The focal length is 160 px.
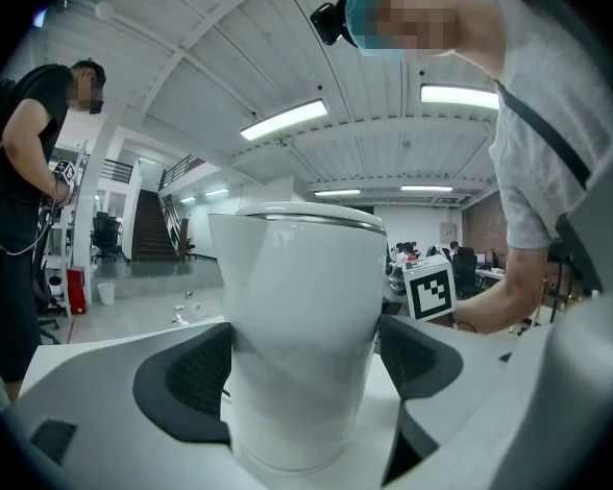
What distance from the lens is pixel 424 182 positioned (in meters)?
2.87

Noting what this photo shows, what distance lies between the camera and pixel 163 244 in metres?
3.37

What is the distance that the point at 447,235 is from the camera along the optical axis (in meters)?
3.82

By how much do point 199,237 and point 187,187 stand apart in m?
1.64

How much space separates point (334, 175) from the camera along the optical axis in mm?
3502

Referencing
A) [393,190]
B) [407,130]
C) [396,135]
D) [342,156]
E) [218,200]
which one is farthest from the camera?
[218,200]

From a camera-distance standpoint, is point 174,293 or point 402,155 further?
point 402,155

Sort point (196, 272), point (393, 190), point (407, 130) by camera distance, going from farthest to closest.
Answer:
point (393, 190)
point (196, 272)
point (407, 130)

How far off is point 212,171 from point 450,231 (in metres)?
6.71

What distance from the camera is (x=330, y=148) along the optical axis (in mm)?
2468

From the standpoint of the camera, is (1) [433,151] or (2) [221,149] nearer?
(1) [433,151]

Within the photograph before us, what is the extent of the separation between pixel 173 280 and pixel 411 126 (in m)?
4.47

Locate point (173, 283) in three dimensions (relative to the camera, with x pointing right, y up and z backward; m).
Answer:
(-2.381, -0.678, -2.282)

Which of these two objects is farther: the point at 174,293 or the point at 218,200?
the point at 218,200

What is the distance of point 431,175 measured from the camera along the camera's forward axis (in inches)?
106.96

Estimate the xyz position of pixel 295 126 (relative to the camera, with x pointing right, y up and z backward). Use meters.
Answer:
(-0.162, 1.737, -1.984)

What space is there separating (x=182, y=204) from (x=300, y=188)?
15.519 feet

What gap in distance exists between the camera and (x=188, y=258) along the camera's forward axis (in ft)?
13.73

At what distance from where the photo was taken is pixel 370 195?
158.76 inches

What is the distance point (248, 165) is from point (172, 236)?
10.469ft

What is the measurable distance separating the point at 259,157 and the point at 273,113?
3.256ft

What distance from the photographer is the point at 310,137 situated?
211.2 cm

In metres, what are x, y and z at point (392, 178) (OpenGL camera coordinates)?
(1.973, 1.529, -3.192)
